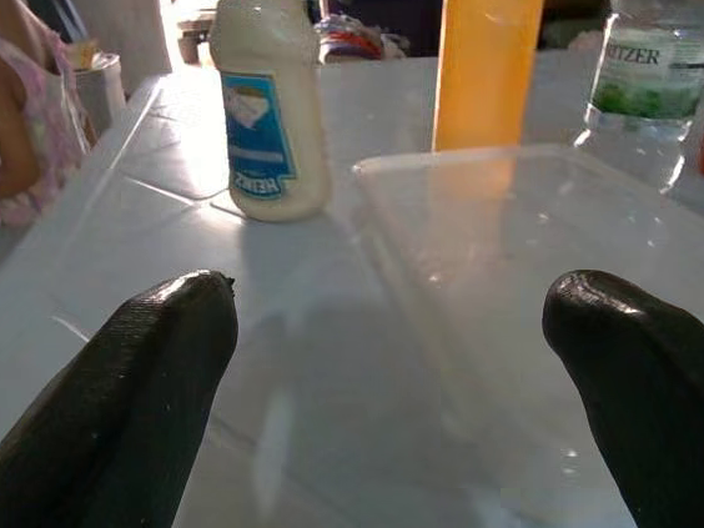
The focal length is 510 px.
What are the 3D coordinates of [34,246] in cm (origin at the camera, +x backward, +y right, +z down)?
(-30.3, -18.7, -1.0)

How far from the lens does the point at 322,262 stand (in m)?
0.27

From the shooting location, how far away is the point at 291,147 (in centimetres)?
28.1

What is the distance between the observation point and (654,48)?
1.082 ft

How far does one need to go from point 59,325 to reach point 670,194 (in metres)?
0.36

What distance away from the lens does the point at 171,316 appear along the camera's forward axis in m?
0.08

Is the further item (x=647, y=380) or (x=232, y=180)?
(x=232, y=180)

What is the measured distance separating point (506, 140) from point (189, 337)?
304 millimetres

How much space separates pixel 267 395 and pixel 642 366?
140mm

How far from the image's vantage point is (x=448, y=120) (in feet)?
1.12

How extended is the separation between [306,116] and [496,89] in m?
0.13

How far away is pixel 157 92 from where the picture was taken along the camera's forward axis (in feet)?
1.95

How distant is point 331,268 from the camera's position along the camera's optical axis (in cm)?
26.4

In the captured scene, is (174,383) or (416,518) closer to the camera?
(174,383)

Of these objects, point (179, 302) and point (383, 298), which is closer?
point (179, 302)

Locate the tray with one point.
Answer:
(496, 281)

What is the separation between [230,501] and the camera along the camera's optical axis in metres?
0.15

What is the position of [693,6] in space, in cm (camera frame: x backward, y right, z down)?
(-30.5, 20.8, -15.7)
